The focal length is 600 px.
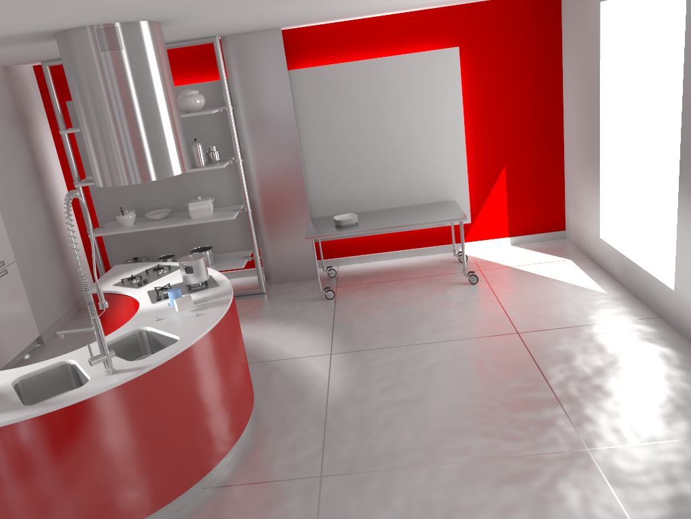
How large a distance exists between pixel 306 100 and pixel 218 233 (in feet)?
5.64

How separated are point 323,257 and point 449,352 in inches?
104

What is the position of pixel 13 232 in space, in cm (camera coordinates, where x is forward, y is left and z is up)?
(561, 311, 26)

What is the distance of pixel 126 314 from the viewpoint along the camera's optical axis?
14.1 feet

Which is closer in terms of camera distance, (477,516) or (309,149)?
(477,516)

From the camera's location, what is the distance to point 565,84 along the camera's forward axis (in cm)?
620

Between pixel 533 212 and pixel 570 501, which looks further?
pixel 533 212

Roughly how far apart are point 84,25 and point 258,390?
2.66 m

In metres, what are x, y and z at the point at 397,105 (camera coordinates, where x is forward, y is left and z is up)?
(6.06, -0.53, 1.56)

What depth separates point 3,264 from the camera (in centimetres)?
540

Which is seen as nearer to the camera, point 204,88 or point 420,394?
point 420,394

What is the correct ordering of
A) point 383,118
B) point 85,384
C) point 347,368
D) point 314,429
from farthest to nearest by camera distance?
point 383,118 > point 347,368 > point 314,429 > point 85,384

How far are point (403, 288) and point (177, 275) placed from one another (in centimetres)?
240

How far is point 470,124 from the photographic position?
640 centimetres

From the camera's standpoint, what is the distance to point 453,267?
251 inches

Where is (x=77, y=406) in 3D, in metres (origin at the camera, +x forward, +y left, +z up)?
(2.83, 1.26, -0.69)

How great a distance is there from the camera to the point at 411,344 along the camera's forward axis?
4.81 meters

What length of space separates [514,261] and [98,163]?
4226 millimetres

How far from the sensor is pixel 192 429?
3.30 meters

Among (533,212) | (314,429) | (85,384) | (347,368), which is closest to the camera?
(85,384)

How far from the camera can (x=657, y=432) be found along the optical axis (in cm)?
339

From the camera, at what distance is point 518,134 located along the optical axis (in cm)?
643

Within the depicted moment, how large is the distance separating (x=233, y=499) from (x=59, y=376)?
1.16 meters
